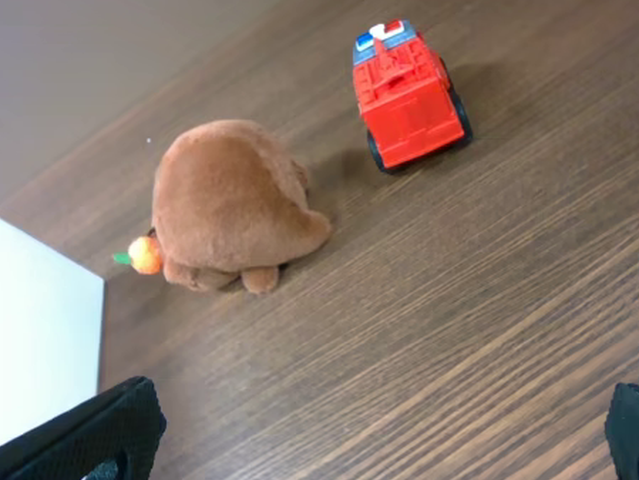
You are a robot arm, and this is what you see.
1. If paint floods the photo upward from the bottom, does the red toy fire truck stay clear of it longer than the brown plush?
yes
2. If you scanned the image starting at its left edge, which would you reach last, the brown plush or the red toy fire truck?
the red toy fire truck
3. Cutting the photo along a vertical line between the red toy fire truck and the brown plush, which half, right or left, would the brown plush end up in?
left
